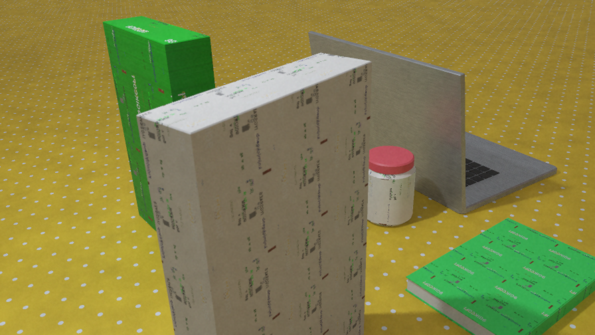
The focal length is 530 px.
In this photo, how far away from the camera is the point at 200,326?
1.279 feet

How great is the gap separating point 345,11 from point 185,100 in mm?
2155

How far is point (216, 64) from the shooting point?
5.338 ft

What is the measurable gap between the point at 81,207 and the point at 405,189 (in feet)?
1.689

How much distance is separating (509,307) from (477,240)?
131 mm

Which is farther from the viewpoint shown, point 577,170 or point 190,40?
point 577,170

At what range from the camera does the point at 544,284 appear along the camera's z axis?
613 mm

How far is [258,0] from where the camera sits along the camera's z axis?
9.128 ft

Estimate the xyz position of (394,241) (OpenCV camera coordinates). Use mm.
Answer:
(136, 103, 737)

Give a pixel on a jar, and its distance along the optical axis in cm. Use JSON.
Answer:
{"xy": [390, 185], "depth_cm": 73.7}

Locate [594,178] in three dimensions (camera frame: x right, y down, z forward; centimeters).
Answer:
(49.8, 1.8, 88.6)

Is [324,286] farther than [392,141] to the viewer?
No

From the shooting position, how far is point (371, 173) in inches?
29.38

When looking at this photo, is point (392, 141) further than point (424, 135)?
Yes

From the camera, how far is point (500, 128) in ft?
3.591

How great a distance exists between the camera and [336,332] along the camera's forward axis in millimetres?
523

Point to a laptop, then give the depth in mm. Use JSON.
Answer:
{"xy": [435, 129], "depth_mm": 762}

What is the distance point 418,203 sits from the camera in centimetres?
83.1

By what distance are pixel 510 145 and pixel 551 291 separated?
18.54 inches
